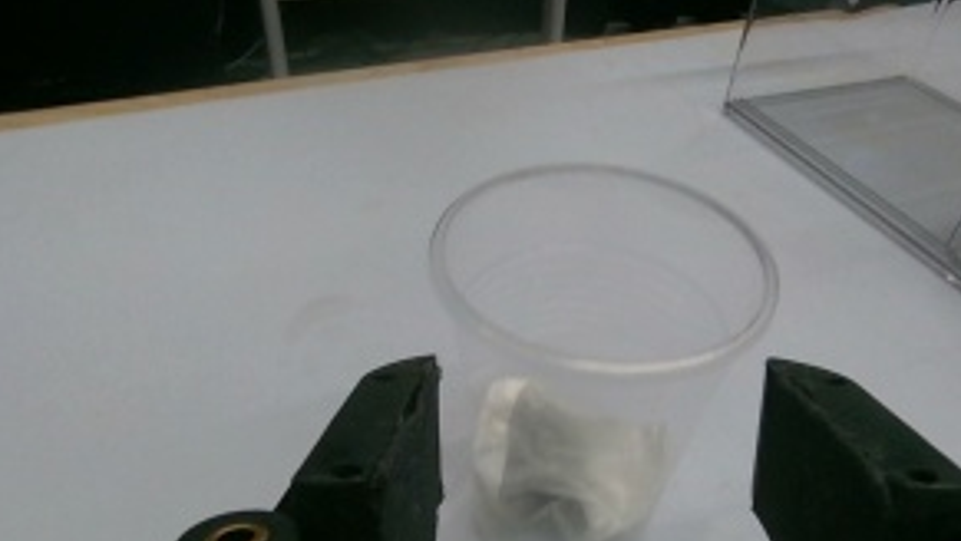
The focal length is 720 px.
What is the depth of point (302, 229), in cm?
30.5
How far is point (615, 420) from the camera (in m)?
0.14
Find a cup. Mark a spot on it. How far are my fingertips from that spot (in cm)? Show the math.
Where the fingertips would meet: pixel (593, 421), depth ≈ 11.4 cm
Cup: pixel (605, 282), depth ≈ 17.8 cm
Forward = object depth - fingertip depth = 17.8 - 11.4 = 6.4 cm
Right of the fingertips ≈ 0.9 cm
Down from the fingertips ≈ -3.0 cm
Distance = √(forward² + right² + down²) = √(6.4² + 0.9² + (-3.0)²) = 7.1 cm
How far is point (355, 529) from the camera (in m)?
0.07
